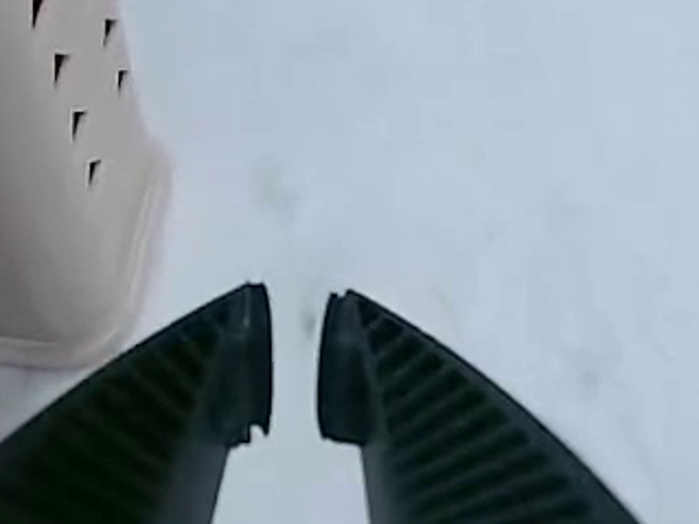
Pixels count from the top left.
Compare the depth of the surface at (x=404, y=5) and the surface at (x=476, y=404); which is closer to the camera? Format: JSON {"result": "surface at (x=476, y=404)"}
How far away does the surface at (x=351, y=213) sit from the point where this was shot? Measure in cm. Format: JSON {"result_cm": 26.0}
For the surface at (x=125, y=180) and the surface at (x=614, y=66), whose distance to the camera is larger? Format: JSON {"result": "surface at (x=614, y=66)"}
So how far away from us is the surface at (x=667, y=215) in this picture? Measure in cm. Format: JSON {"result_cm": 26.1}
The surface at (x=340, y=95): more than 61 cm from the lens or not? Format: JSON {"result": false}
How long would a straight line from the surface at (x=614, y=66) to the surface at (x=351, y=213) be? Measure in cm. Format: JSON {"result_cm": 9.5}
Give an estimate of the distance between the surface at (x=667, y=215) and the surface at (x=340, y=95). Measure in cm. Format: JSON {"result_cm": 9.6}
